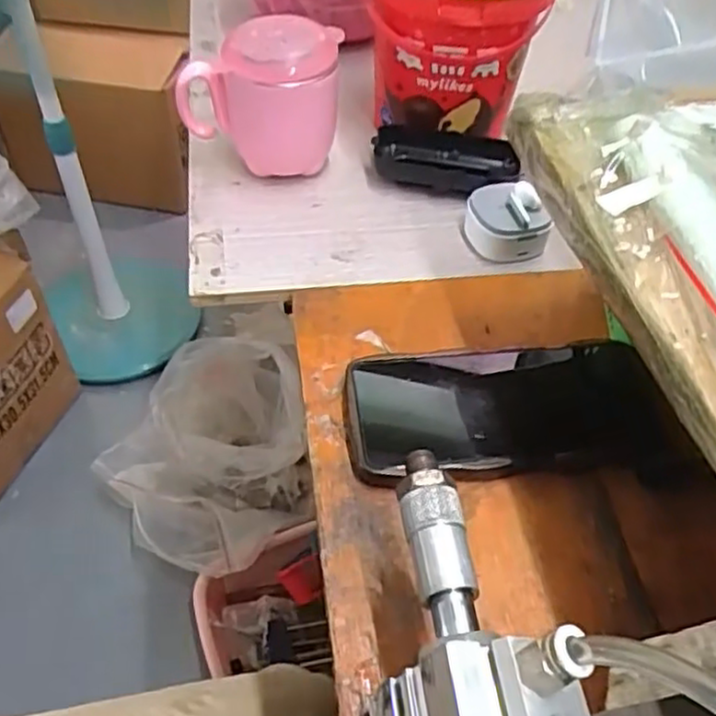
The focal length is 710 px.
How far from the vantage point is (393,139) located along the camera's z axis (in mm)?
540

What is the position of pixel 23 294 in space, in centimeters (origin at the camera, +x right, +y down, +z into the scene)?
(-50.3, -9.5, 106.4)

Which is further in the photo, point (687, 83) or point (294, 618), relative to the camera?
point (294, 618)

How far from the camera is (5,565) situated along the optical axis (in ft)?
3.630

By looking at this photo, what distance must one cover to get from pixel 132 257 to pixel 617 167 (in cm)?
145.1

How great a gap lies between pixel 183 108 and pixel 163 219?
45.29 inches

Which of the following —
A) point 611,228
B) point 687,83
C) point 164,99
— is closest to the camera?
point 611,228

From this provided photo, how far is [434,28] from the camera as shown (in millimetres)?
480

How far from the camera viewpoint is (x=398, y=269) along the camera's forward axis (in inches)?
18.44

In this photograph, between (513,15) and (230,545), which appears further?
(230,545)

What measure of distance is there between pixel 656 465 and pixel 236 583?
0.778 metres

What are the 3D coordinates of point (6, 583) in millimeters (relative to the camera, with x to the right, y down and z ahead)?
(-542, 347, 1092)

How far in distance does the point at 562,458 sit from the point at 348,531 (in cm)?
11.6

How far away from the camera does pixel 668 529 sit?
34.6cm

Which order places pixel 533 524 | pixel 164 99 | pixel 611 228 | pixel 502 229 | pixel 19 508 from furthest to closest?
pixel 164 99
pixel 19 508
pixel 502 229
pixel 533 524
pixel 611 228

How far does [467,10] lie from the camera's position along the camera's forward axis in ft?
1.516

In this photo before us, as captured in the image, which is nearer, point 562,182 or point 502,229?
point 562,182

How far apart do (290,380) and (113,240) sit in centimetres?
77.4

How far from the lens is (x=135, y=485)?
107.2 centimetres

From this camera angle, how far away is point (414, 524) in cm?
26.9

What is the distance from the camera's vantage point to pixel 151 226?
158.9 centimetres

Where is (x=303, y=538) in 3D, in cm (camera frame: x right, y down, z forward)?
(-8.0, 26.5, 103.8)

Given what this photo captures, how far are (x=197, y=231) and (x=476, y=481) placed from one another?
10.16 inches
